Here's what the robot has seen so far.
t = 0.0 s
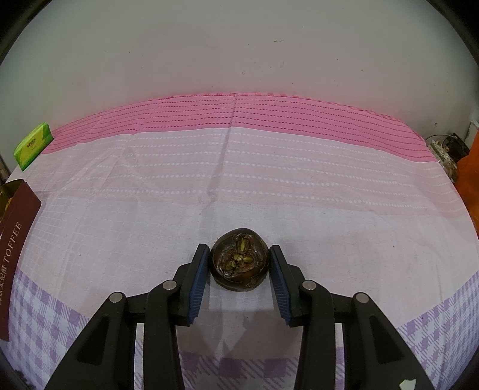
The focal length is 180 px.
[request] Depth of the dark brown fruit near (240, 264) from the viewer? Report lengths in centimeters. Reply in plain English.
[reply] The camera is 10.0 centimeters from the dark brown fruit near (240, 264).
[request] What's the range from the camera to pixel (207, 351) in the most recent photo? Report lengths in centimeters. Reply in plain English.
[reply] About 8.0 centimeters.
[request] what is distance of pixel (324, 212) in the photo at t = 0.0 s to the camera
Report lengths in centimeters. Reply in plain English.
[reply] Roughly 14.5 centimeters from the viewpoint.
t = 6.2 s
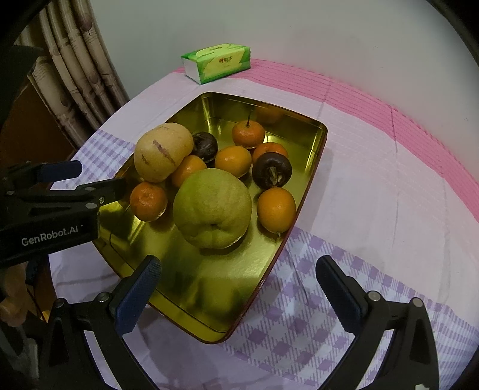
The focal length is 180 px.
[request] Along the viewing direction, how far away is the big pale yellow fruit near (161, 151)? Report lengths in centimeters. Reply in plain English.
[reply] 14.3 centimeters from the camera.
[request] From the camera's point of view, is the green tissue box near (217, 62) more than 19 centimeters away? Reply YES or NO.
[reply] YES
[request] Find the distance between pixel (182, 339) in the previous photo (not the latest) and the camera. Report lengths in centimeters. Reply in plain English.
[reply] Somewhere near 8.4 centimeters.
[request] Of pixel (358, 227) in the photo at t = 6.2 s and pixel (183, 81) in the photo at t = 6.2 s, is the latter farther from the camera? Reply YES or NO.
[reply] YES
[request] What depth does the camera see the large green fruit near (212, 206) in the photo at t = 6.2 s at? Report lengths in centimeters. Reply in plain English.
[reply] The large green fruit near (212, 206) in the photo at t = 6.2 s sits about 12.2 centimeters away.
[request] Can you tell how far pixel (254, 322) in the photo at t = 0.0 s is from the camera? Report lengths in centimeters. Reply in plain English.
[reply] That's 9.3 centimeters.
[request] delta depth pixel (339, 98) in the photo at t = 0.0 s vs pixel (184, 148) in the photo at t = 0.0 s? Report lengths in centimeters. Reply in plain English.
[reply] The gap is 10.0 centimeters.
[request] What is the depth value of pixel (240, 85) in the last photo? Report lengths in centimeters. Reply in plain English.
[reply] Roughly 30.3 centimeters from the viewpoint.
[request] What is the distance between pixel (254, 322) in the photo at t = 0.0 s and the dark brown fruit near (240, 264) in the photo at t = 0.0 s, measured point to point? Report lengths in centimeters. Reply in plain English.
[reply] Best guess: 3.7 centimeters.
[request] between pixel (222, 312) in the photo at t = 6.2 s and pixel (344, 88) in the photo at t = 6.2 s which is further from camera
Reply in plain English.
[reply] That would be pixel (344, 88) in the photo at t = 6.2 s.
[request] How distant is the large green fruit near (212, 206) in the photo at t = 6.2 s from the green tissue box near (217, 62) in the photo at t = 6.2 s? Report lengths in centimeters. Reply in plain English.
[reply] approx 33.5 centimeters
